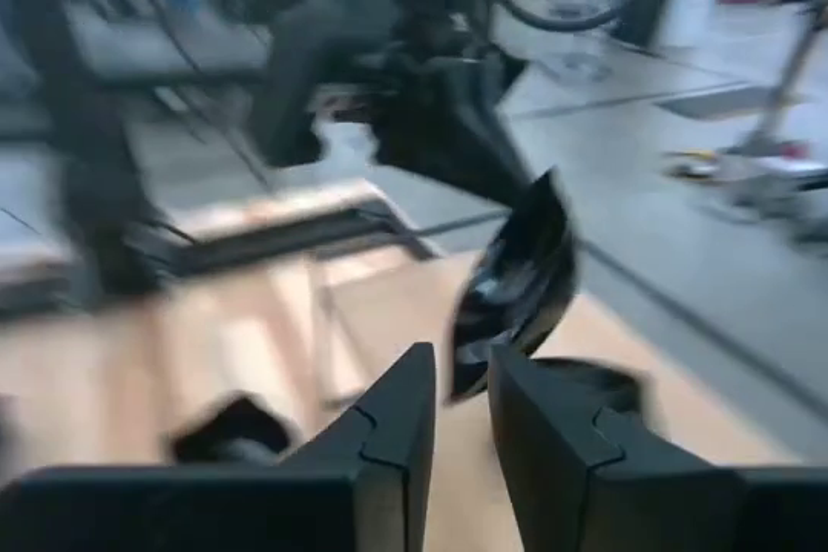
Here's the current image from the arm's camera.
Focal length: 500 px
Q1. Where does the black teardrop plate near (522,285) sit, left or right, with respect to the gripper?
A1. right

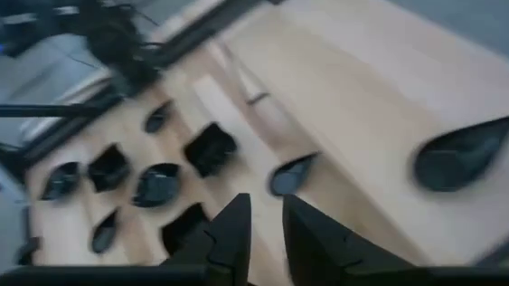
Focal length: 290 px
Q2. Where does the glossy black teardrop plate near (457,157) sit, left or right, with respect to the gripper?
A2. right

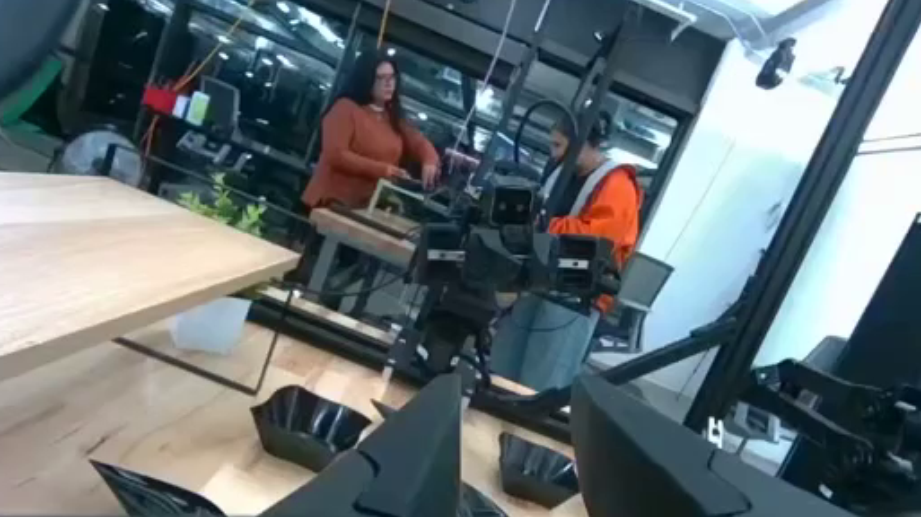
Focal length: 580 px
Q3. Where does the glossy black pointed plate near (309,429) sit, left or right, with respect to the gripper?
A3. left

